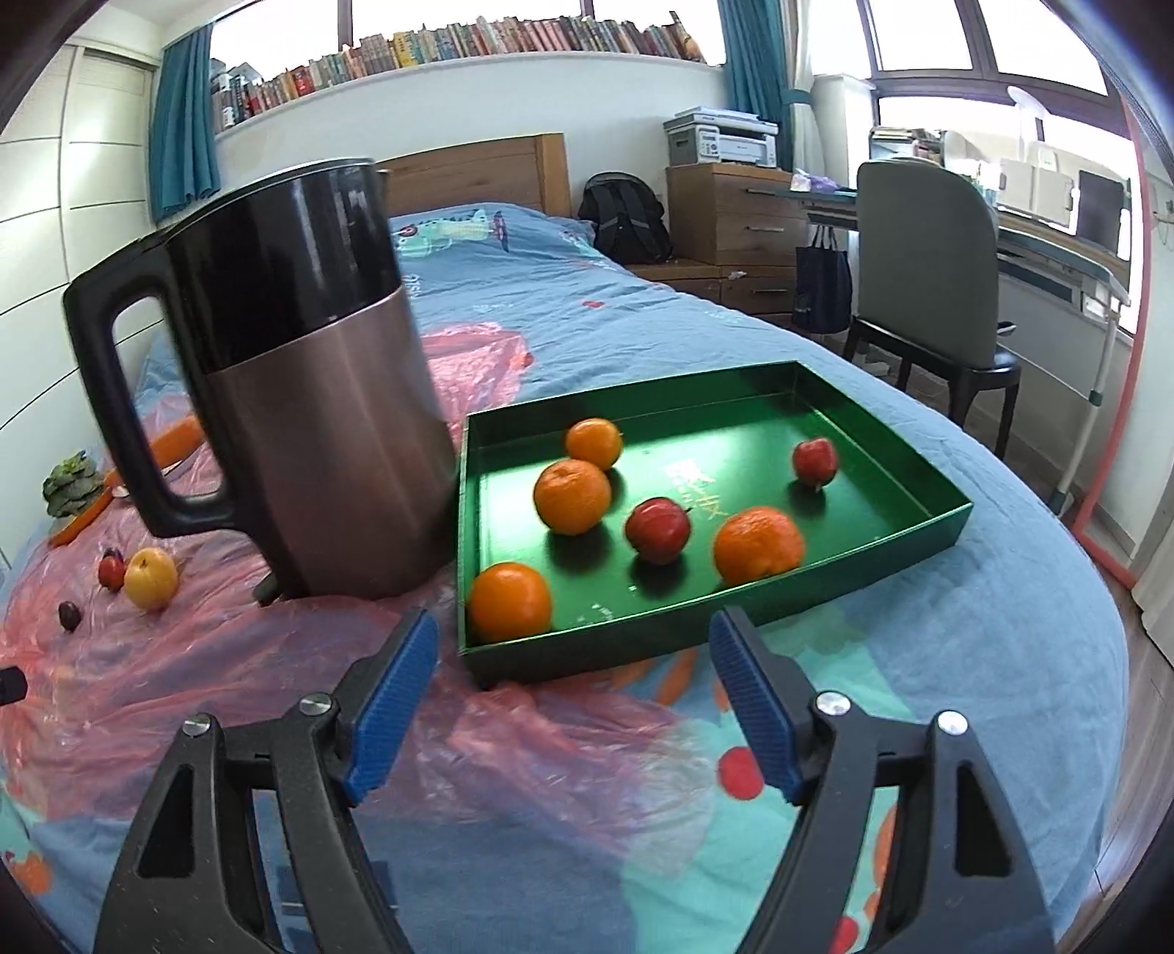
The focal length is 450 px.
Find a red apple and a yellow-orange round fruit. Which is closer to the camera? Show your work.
Red apple: pixel (658, 528), depth: about 22.7 cm
Yellow-orange round fruit: pixel (507, 604), depth: about 19.3 cm
Comparison: 19.3 < 22.7
Answer: yellow-orange round fruit
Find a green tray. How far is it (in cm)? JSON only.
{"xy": [711, 439], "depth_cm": 33.2}
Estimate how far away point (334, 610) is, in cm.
21.7
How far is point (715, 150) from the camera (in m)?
1.337
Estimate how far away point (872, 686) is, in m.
0.158
